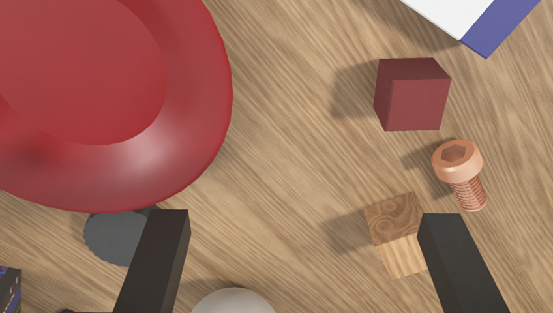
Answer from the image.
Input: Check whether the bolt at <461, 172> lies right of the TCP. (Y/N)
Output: Y
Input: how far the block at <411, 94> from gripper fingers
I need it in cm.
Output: The gap is 8.6 centimetres.
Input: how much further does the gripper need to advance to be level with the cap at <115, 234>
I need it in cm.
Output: 7.5 centimetres.
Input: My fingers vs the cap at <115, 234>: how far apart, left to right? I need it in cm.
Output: 10.7 centimetres to the left, roughly.
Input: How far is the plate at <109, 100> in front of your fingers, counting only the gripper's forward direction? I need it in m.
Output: Something like 0.085 metres.
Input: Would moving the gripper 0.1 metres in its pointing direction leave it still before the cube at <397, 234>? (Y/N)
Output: N
